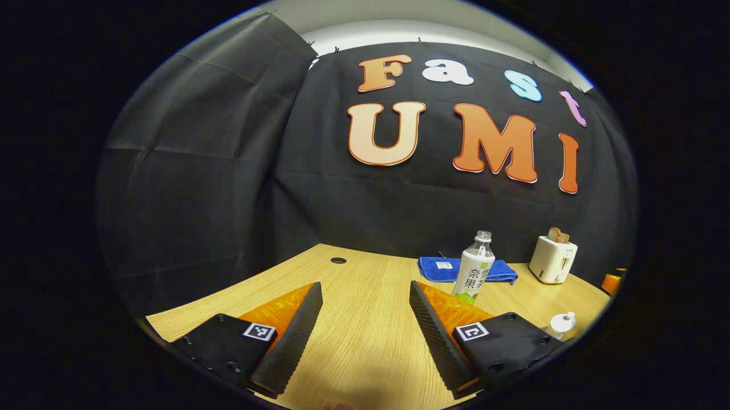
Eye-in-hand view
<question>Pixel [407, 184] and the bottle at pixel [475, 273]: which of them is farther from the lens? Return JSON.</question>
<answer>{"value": "pixel [407, 184]"}</answer>
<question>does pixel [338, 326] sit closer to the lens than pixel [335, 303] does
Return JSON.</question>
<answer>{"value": true}</answer>
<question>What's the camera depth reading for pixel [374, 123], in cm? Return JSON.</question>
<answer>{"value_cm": 71.9}</answer>
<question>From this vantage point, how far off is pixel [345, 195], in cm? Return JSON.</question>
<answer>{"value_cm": 78.3}</answer>
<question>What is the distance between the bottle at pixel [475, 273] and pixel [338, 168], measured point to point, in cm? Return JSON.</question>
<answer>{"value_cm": 69.4}</answer>
